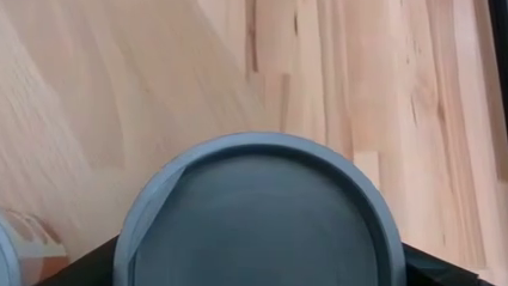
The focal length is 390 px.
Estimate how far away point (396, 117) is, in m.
0.356
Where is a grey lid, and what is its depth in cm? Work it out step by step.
Location: (259, 263)
Endpoints: (115, 261), (403, 261)
Span in the image = 403 - 115 = 288 px
Actual span ~ 6.3 cm
Depth = focal length * actual span / span in the image = 390 * 6.3 / 288 = 8.5 cm
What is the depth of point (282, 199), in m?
0.095
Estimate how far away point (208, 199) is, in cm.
9.5
